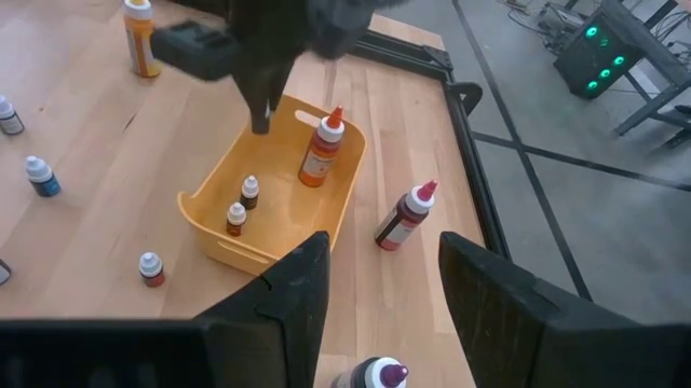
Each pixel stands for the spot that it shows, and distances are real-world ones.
What distance separates point 69,125 from point 363,143? 33.4 cm
Depth reading at point 558,201? 202.3 cm
Q: distance between point 558,201 and point 139,153? 219.7 cm
What distance is point 604,213 from the camera at? 207.8 cm
Is point 524,188 farther from the camera than point 363,143, or is it the other way around? point 524,188
What is the depth value of point 84,96? 42.3 cm
Estimate the distance between the camera and point 69,125. 39.4 cm
Guess how far point 139,153 is from the lens. 40.2 cm
